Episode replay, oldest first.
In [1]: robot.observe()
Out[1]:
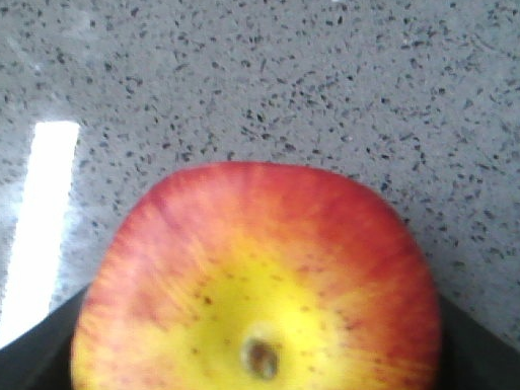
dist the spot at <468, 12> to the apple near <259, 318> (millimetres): 132
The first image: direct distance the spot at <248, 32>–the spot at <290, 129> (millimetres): 37
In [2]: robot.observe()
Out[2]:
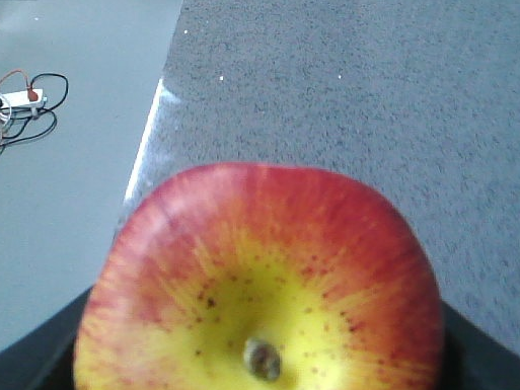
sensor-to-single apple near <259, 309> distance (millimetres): 83
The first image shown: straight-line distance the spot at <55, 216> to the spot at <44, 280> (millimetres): 19
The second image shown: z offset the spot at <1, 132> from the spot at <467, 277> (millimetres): 1395
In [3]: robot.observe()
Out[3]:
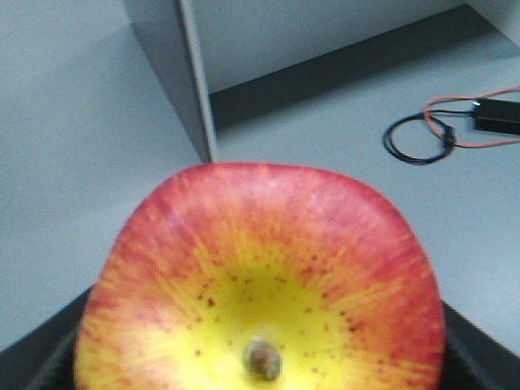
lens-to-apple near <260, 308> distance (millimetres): 86
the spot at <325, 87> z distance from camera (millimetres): 1584
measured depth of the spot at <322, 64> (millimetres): 1645
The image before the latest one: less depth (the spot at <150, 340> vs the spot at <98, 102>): spot at <150, 340>
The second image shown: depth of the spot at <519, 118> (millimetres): 537
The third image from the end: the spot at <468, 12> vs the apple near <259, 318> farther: spot at <468, 12>
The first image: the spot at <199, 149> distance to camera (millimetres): 156
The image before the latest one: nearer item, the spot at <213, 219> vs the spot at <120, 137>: spot at <213, 219>
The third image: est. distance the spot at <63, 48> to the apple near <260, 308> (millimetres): 1883
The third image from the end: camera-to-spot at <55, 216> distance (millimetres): 153
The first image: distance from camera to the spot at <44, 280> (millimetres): 149
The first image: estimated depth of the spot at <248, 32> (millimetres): 164
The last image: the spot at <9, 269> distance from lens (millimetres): 1281
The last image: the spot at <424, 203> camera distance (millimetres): 1330
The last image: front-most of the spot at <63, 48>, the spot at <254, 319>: spot at <254, 319>
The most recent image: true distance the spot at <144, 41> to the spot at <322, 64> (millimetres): 581
